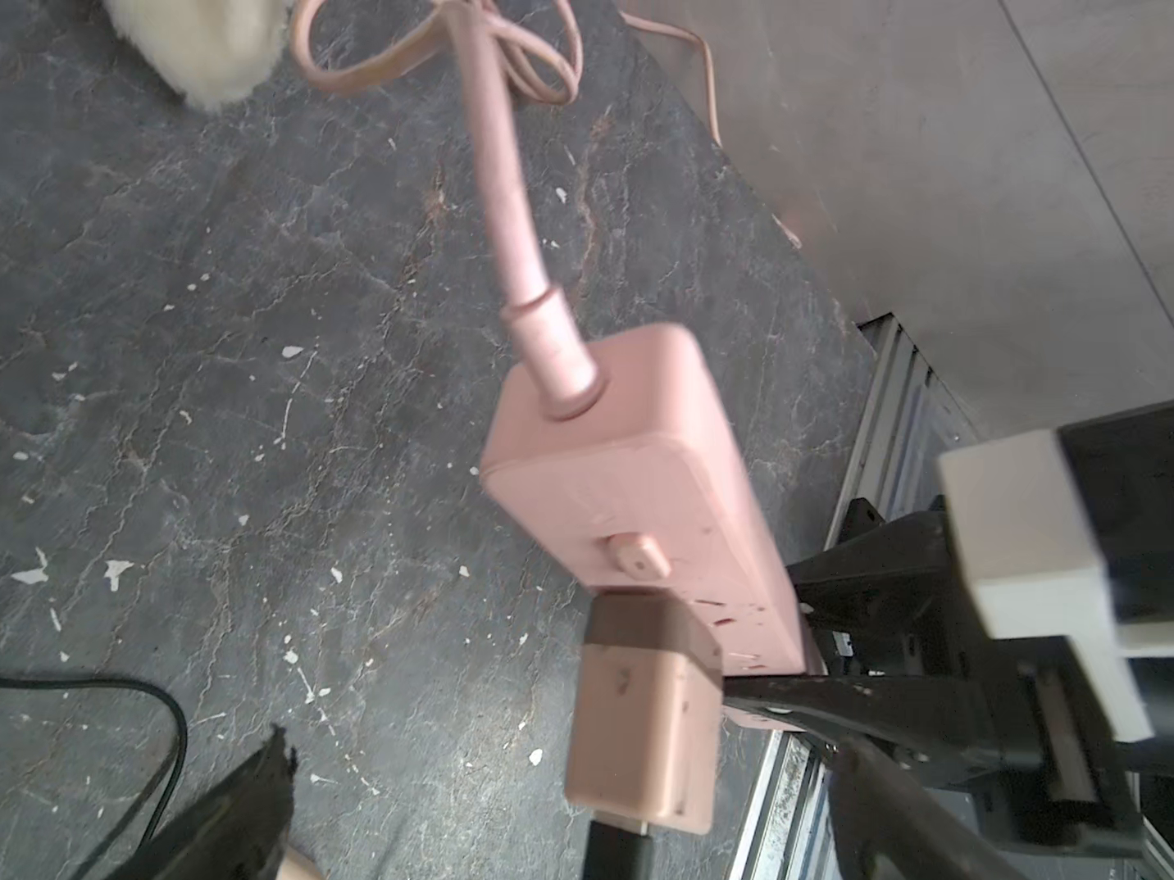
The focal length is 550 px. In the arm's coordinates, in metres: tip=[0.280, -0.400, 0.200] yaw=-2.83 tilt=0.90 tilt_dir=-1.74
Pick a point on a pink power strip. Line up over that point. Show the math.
Pink power strip: at (621, 483)
Spot straight below the gripper: (358, 700)
Offset right in the image ≈ 0.005 m
Offset up in the image ≈ 0.047 m
Image right, in the arm's axes = (cos(yaw), sin(yaw)) = (cos(-2.83), sin(-2.83)) = (-0.952, -0.307)
Image up, in the arm's axes = (-sin(yaw), cos(yaw)) = (0.307, -0.952)
Move = offset right × image right + offset up × image up = 0.005 × (-0.952, -0.307) + 0.047 × (0.307, -0.952) = (0.010, -0.046) m
Goal = tip + move = (0.280, -0.400) + (0.010, -0.046) = (0.290, -0.446) m
Length of the move = √(0.010² + (-0.046)²) = 0.047 m
Lined up already (within 0.02 m)? 0.047 ≥ 0.02, so no
